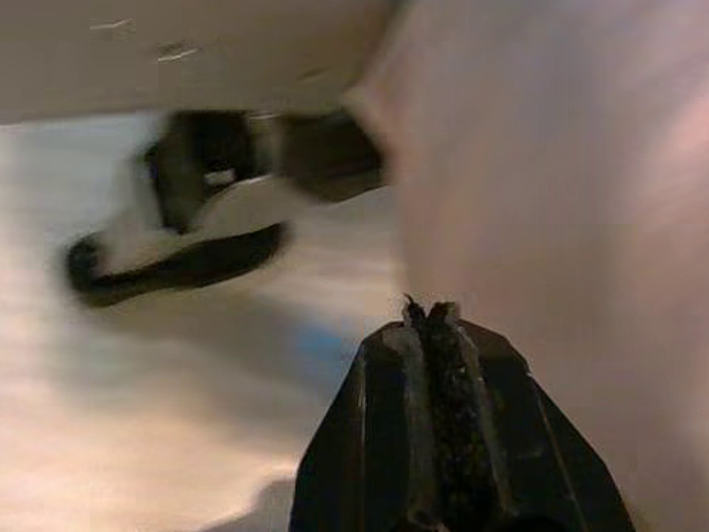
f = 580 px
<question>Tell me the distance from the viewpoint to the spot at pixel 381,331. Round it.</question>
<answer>10 centimeters.</answer>
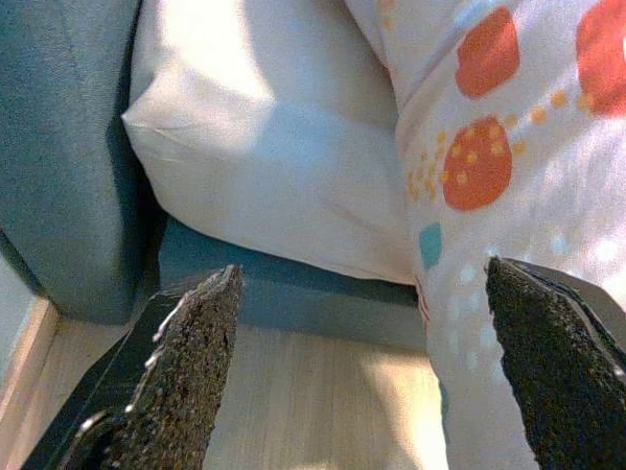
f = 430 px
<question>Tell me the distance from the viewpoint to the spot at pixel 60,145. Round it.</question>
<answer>25 centimeters.</answer>
